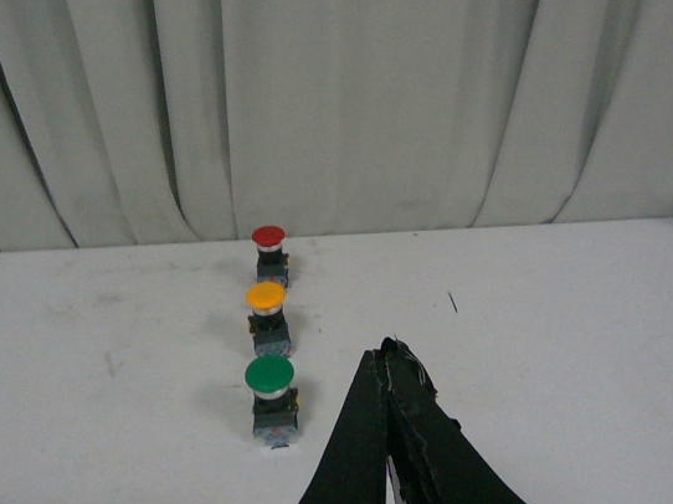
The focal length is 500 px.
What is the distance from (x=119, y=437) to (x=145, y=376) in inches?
2.76

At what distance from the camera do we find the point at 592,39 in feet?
1.79

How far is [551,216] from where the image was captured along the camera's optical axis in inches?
27.72

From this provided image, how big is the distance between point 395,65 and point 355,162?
12.6cm

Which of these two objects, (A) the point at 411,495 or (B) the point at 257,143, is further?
(B) the point at 257,143

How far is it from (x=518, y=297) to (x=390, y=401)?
53.3 centimetres

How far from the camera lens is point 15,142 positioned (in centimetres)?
56.6

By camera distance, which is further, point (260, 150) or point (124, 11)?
point (260, 150)

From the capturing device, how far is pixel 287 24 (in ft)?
1.67

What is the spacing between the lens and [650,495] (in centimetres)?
37.6

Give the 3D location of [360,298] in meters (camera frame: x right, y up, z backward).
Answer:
(0.028, -0.054, -0.578)

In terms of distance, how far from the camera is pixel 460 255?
25.64 inches

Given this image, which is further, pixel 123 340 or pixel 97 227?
pixel 97 227

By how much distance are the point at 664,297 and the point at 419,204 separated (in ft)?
1.00

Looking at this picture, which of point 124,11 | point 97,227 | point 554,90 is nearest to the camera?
point 124,11

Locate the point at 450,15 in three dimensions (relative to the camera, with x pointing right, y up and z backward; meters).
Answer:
(0.119, 0.249, -0.520)

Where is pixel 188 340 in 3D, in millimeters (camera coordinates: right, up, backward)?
(-158, -95, -522)

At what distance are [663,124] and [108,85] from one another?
657mm

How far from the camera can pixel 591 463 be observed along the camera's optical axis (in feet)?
1.30

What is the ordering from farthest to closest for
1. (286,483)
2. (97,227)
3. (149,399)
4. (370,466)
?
(97,227), (149,399), (286,483), (370,466)

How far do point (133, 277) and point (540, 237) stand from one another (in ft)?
1.79

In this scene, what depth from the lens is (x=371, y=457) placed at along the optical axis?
0.231 feet

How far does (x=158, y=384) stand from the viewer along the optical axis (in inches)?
18.52
